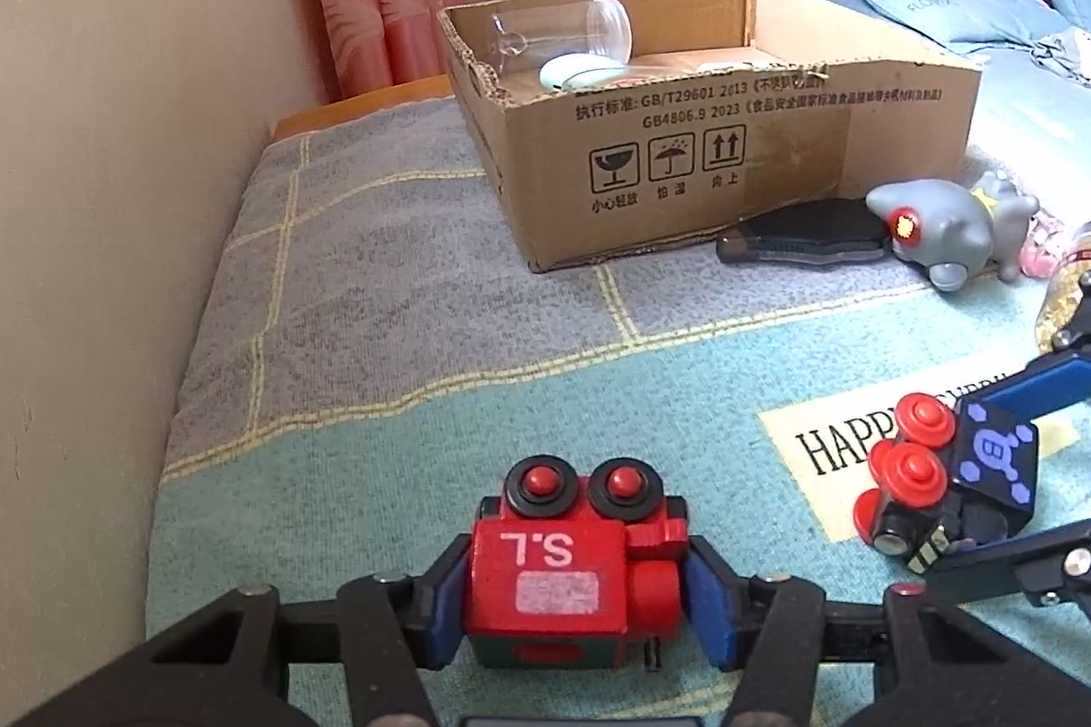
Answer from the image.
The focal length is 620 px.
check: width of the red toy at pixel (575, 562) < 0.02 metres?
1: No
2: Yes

1: No

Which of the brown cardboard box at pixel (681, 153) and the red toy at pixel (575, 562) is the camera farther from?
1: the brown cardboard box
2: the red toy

1: the brown cardboard box

